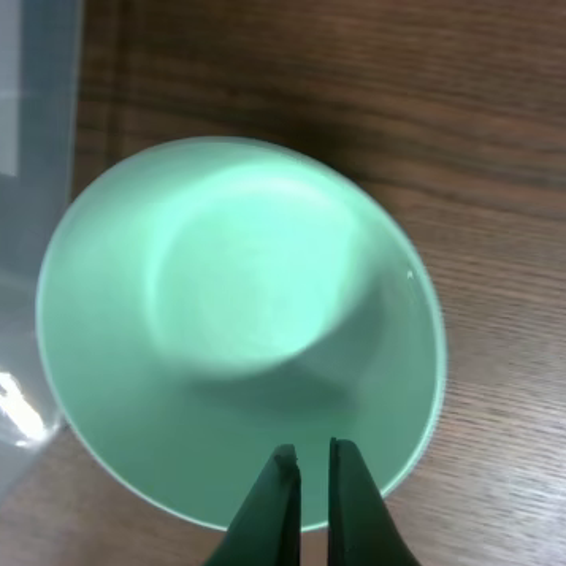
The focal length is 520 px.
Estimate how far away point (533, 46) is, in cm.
15.3
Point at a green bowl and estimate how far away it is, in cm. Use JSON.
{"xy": [240, 324], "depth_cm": 19.3}
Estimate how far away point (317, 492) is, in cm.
16.3
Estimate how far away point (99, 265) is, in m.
0.166
